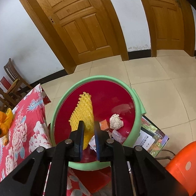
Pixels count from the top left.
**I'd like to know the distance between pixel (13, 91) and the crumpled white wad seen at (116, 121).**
Approx. 177.3 cm

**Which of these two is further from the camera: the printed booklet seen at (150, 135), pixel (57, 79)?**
Pixel (57, 79)

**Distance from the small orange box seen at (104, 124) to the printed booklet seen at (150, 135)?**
Approx. 21.5 cm

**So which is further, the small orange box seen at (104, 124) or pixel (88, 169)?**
The small orange box seen at (104, 124)

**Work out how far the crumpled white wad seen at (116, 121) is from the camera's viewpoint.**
Approx. 38.3 cm

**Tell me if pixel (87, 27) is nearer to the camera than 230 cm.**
Yes

